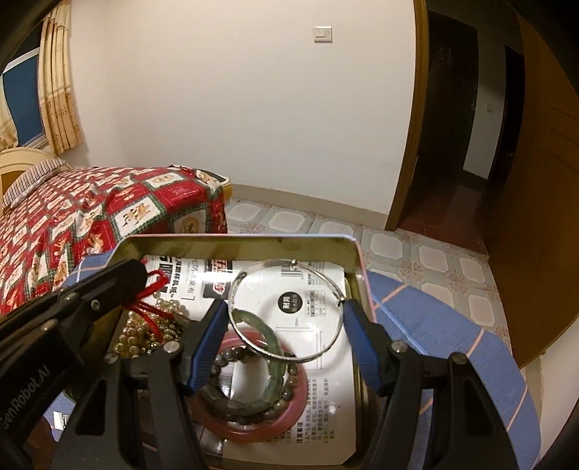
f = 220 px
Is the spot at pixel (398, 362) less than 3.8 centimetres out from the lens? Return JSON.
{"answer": false}
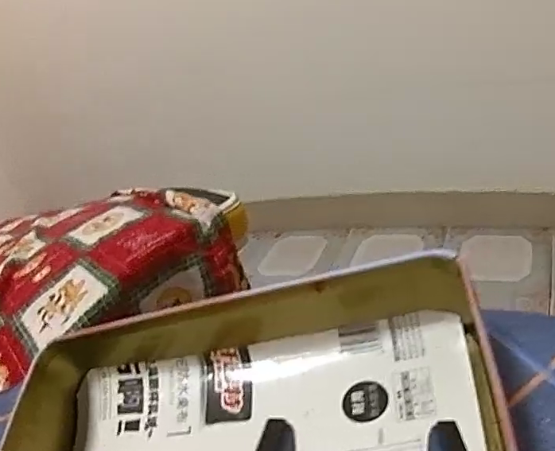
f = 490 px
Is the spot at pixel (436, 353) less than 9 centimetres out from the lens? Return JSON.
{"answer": false}
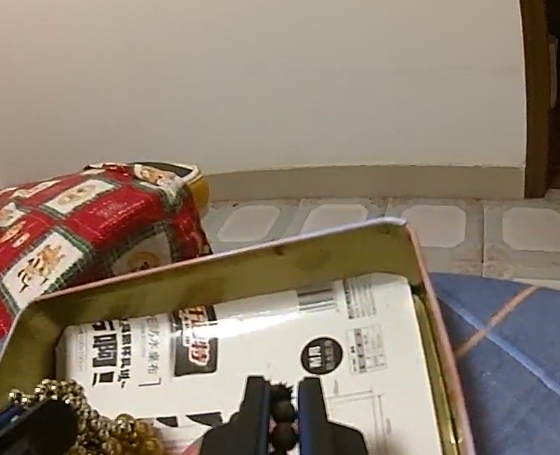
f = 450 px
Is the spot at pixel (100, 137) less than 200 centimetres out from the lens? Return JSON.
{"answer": true}
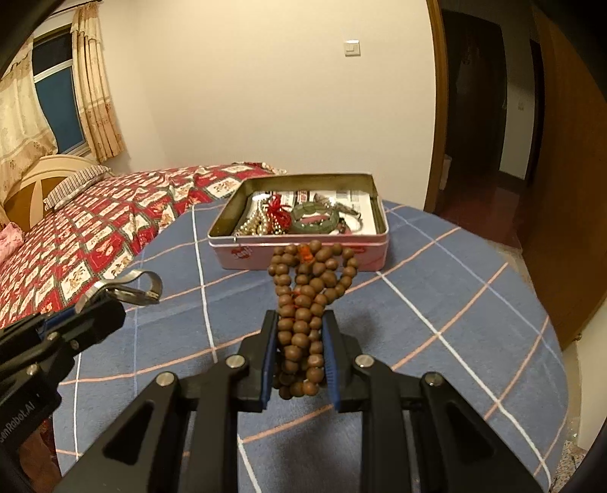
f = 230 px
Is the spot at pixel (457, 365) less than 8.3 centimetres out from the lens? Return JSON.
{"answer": false}
